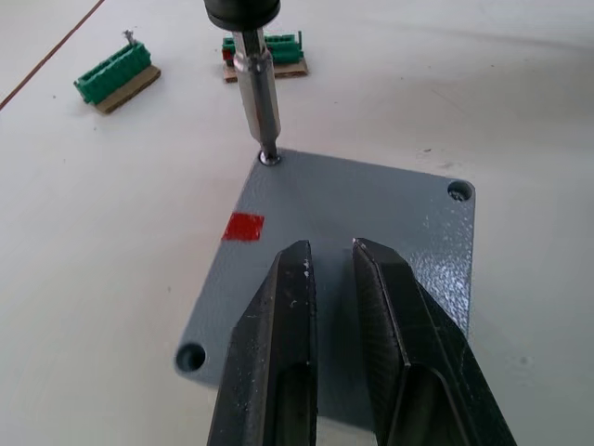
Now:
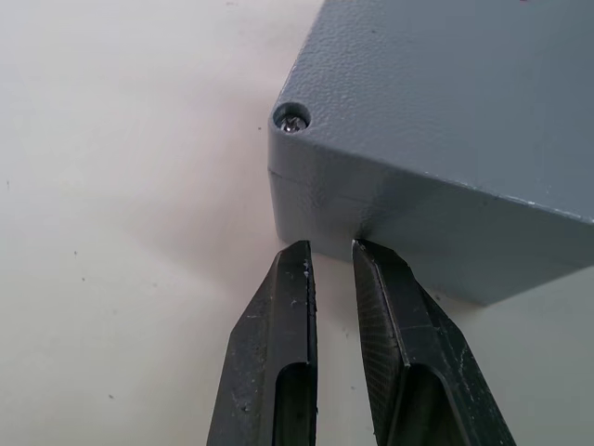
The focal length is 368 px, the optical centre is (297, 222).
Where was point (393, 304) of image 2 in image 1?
on the gripper
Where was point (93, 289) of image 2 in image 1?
out of view
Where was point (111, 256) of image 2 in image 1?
out of view
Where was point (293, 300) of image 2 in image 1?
on the gripper
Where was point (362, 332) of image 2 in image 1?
on the gripper
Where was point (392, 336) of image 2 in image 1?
on the gripper
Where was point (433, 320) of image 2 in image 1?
on the gripper
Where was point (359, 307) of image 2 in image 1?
on the gripper
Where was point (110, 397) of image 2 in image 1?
out of view
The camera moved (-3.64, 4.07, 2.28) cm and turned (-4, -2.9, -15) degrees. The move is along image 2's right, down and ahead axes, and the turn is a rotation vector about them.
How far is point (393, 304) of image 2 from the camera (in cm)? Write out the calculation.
In image 1: it moves with the camera, so can't triangulate
Depth ≈ 6.8 cm
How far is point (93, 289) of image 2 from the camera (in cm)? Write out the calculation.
In image 1: out of view, so can't triangulate
Depth ≈ 11.3 cm
